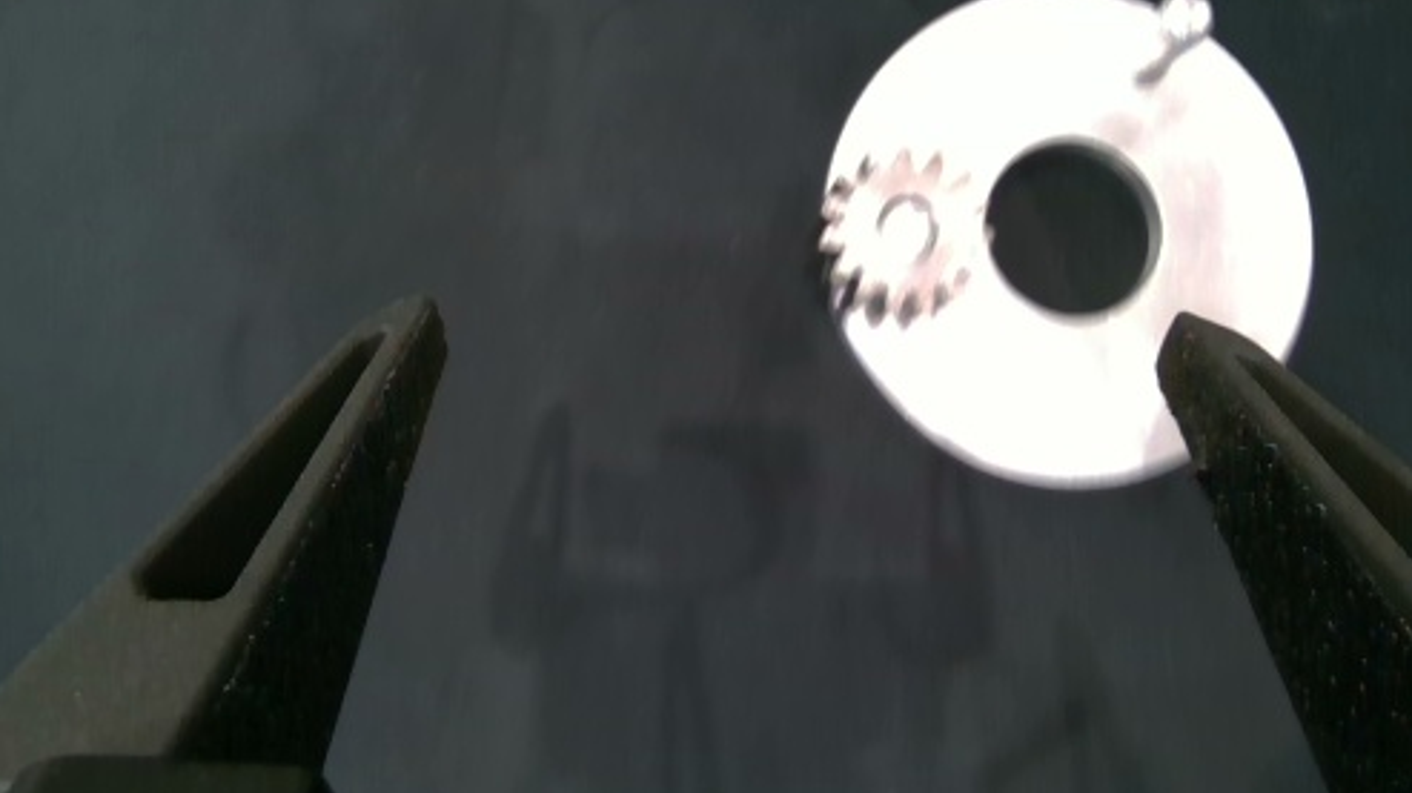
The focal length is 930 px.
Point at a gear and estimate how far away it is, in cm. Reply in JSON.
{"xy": [906, 216], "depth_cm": 23.3}
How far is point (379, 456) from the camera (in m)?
0.107
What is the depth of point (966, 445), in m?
0.256
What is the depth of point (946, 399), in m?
0.256
